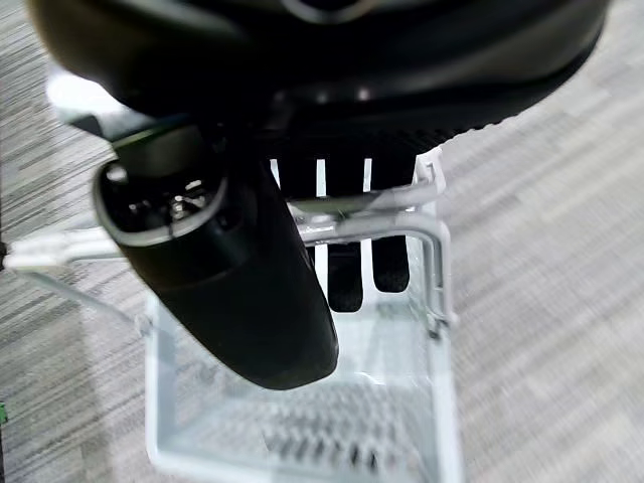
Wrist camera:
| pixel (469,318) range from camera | 616 millimeters. |
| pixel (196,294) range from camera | 64 millimeters. |
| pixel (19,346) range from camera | 742 millimeters. |
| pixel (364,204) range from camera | 100 millimeters. |
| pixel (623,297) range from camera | 583 millimeters. |
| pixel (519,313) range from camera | 605 millimeters. |
